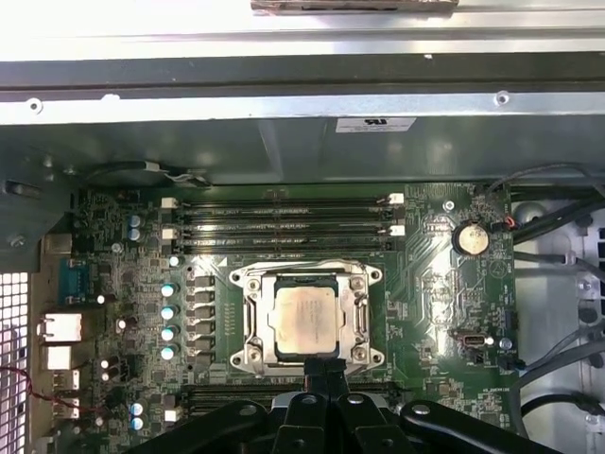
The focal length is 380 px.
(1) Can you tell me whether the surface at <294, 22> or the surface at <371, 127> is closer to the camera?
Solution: The surface at <371, 127>
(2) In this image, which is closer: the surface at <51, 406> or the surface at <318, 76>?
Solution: The surface at <318, 76>
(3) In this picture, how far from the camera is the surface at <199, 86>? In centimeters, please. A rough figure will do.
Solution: 11 cm
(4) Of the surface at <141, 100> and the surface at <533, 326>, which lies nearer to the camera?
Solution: The surface at <141, 100>
